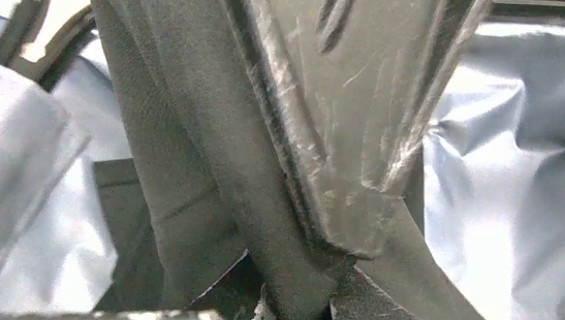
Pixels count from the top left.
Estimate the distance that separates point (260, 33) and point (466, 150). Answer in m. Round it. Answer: 0.30 metres
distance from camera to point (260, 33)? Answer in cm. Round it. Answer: 7 centimetres
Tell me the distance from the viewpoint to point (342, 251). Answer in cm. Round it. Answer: 8 centimetres
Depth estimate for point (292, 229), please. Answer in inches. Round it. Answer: 3 inches
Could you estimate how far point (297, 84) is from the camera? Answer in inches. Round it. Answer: 3 inches
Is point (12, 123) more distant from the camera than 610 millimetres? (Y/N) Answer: N
